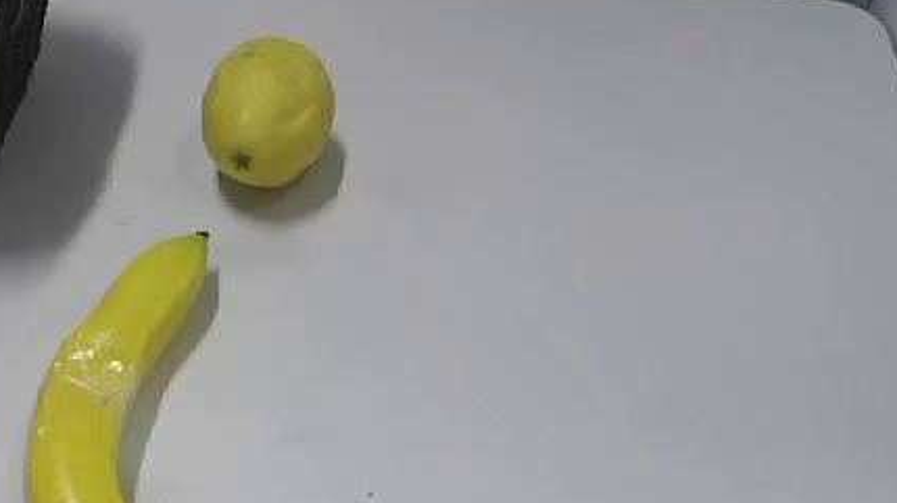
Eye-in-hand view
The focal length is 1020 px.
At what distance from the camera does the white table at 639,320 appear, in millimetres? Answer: About 443mm from the camera.
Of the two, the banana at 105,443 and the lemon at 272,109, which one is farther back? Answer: The lemon is more distant.
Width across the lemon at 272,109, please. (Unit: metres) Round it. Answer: Somewhere near 0.06m.
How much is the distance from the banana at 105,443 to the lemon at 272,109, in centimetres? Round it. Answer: They're about 17cm apart.
